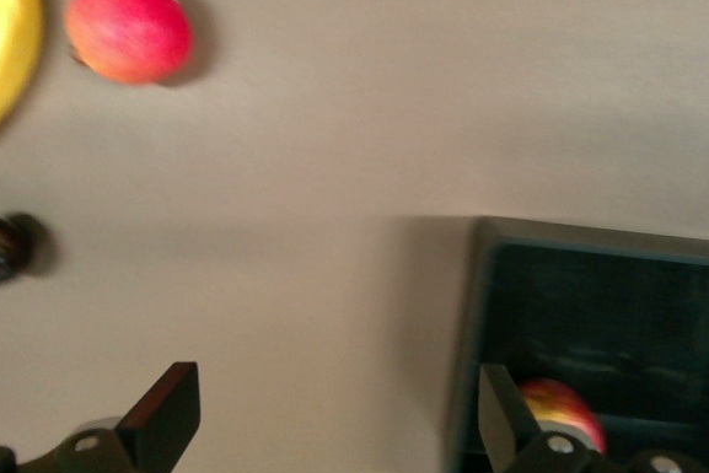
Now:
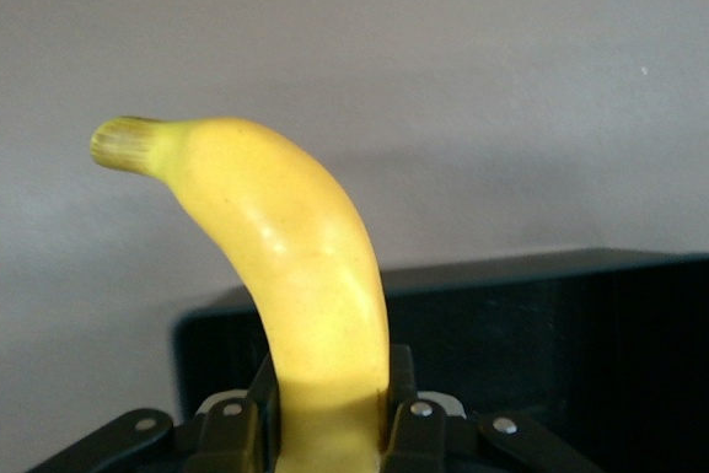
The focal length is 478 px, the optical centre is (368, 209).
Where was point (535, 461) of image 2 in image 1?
on the gripper
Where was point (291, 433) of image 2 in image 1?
moved
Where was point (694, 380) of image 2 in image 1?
out of view
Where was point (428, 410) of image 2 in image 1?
on the gripper
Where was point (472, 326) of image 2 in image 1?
[686, 296]
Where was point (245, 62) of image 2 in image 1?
[547, 9]
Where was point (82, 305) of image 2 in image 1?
[353, 202]
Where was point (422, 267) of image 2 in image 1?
[656, 233]
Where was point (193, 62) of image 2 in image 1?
[499, 1]
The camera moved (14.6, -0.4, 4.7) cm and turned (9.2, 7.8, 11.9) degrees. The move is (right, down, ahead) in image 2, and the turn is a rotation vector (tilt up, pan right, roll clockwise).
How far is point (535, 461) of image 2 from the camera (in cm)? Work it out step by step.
In image 1: it moves with the camera, so can't triangulate
Depth ~ 9.7 cm
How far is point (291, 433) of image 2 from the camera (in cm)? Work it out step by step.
In image 1: it moved, so can't triangulate
Depth ~ 12.9 cm
